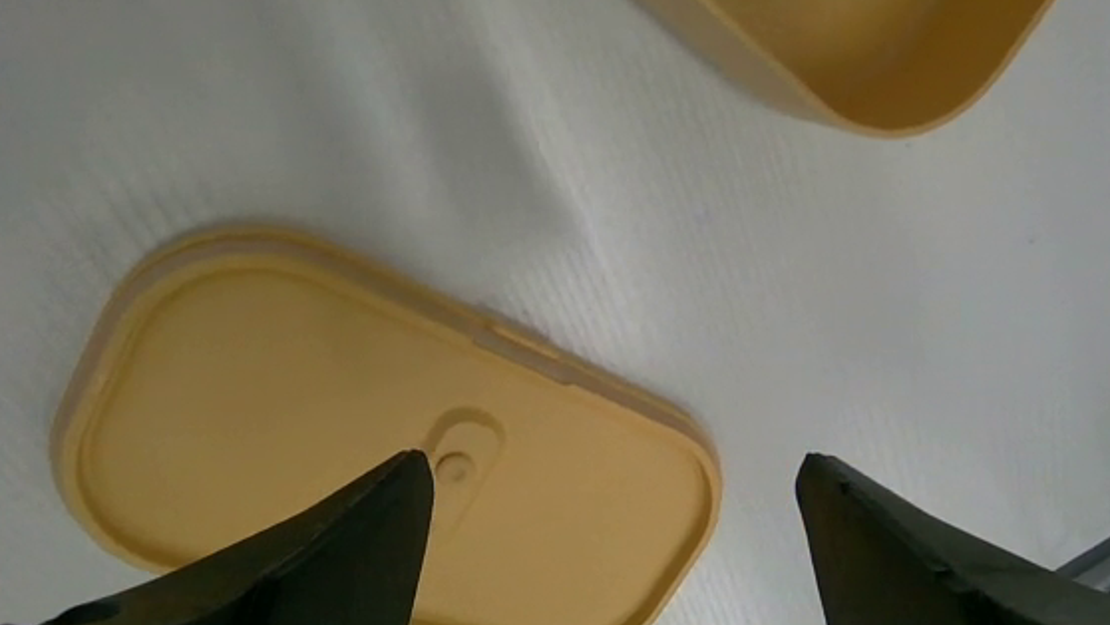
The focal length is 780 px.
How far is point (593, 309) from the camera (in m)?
0.23
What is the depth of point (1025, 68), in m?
0.24
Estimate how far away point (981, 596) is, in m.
0.08
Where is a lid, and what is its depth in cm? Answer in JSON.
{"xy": [261, 365], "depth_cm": 19.3}
